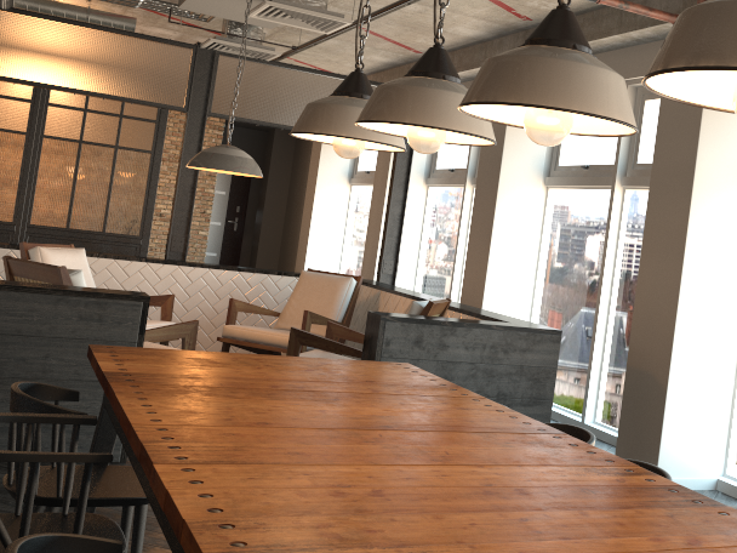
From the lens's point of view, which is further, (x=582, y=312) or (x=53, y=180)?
(x=53, y=180)

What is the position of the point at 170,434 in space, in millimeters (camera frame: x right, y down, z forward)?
(-420, 347, 2418)

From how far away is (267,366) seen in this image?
361 cm

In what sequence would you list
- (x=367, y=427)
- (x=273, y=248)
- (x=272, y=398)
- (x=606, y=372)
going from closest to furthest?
(x=367, y=427) → (x=272, y=398) → (x=606, y=372) → (x=273, y=248)

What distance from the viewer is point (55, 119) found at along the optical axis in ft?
33.5

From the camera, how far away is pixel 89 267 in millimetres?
7995

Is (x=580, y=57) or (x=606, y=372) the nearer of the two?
(x=580, y=57)

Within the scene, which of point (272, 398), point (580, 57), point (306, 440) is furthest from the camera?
point (272, 398)

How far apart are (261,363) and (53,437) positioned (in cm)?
68

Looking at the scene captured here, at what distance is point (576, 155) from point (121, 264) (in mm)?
3758

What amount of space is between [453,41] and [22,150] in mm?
4097

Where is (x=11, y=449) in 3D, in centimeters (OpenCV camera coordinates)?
(-95, 47, 312)

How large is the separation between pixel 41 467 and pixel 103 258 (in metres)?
5.50

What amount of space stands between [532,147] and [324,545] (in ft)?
23.0

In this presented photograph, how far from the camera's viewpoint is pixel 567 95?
5.89 ft

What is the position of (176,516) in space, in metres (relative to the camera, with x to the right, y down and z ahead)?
(-0.31, 0.40, 1.85)

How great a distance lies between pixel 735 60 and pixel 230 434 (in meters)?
1.61

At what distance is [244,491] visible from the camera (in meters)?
1.98

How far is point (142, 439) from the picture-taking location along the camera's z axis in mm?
2348

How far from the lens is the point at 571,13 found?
6.33ft

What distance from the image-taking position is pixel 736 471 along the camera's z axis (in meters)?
5.84

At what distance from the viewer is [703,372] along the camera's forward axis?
18.9ft

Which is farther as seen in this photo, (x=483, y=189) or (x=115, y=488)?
(x=483, y=189)
